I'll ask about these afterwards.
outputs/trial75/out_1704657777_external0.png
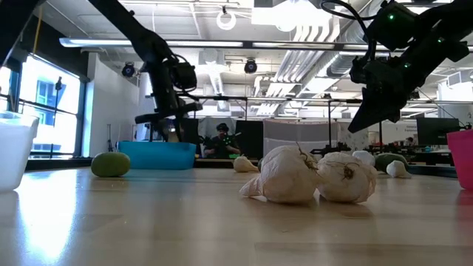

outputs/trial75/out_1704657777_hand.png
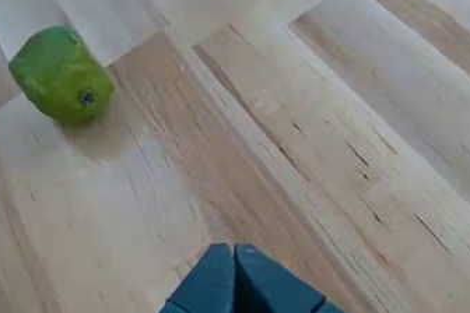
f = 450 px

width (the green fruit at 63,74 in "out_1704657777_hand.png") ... 3.6 cm
